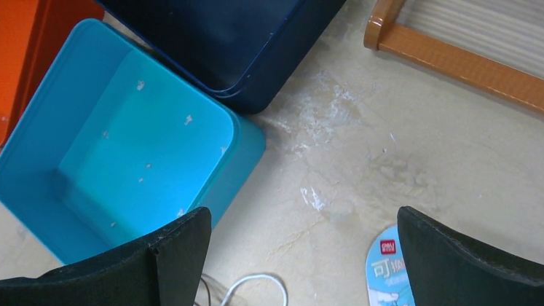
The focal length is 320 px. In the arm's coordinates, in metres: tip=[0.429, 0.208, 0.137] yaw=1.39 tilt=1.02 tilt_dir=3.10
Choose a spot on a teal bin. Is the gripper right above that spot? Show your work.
Teal bin: pixel (122, 146)
Where the gripper would land: (337, 212)
Error right in the image ~ -0.216 m
Error up in the image ~ 0.067 m
Image right, in the arm's axes = (cos(yaw), sin(yaw)) = (cos(1.39), sin(1.39)) = (0.180, 0.984)
Image up, in the arm's axes = (-sin(yaw), cos(yaw)) = (-0.984, 0.180)
Move = error right * image right + error up * image up = -0.216 * (0.180, 0.984) + 0.067 * (-0.984, 0.180) = (-0.105, -0.200) m
Goal = tip + move = (0.429, 0.208) + (-0.105, -0.200) = (0.324, 0.008) m
Distance to move = sqrt((-0.105)**2 + (-0.200)**2) = 0.226 m
Lined up (within 0.02 m)? 0.226 >= 0.02, so no
